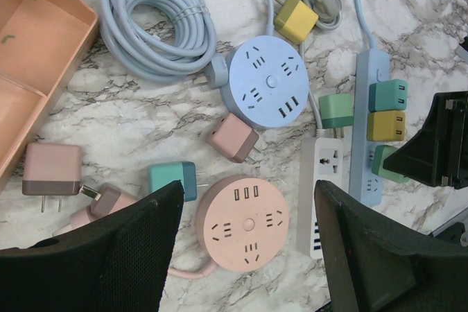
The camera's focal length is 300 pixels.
If the two vertical halves of the frame changed places, would the blue power strip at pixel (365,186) be found to the left of the centre line?
yes
Which vertical rule-of-thirds line is the blue power strip farther from: right or left?
left
